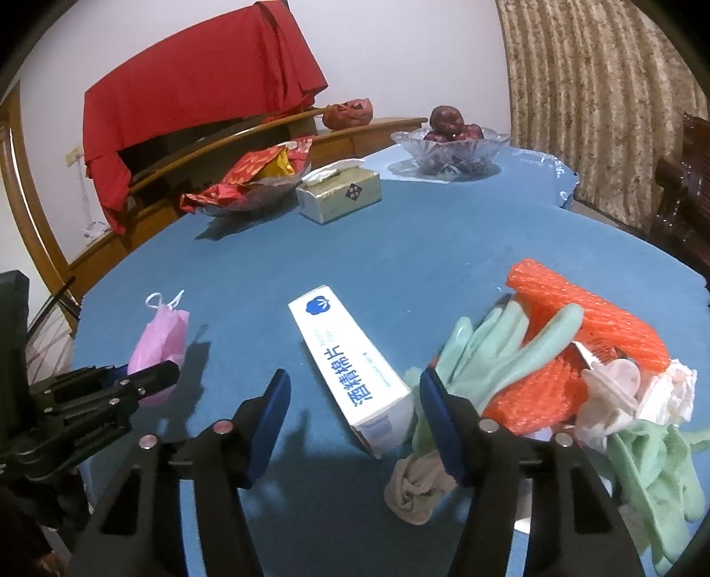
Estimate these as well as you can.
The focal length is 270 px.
What's the spatial distance between the balled stocking at 412,492 and the table at 400,231?
A) 107.7 cm
B) 57.4 cm
C) 16.3 cm
D) 30.6 cm
D) 30.6 cm
I'd like the distance from the camera to the table at 400,231.
A) 113.4 cm
B) 34.4 cm
C) 62.4 cm
B) 34.4 cm
how much further is the box at 350,364 than the balled stocking at 412,492 from the cam
A) 6.8 cm
B) 4.0 cm
B) 4.0 cm
From this vantage point, how far off is point 446,317?
A) 33.4 cm
B) 21.9 cm
C) 14.3 cm
D) 51.1 cm
B) 21.9 cm
From where the camera is, is point 210,304 the more distant one compared to point 336,477?
A) No
B) Yes
B) Yes
